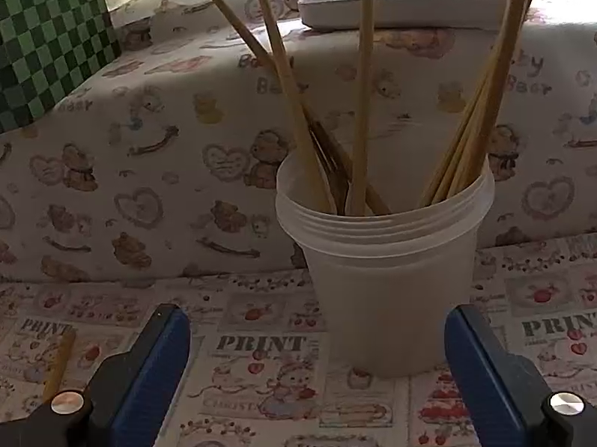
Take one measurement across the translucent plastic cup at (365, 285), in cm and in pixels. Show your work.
True size ≈ 11.7 cm
Edges: (349, 364), (393, 150)
Size in the image = sqrt((393 - 349)^2 + (364 - 150)^2) = 218 px
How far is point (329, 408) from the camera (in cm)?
20.9
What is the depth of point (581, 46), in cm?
21.2
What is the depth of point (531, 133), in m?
0.241
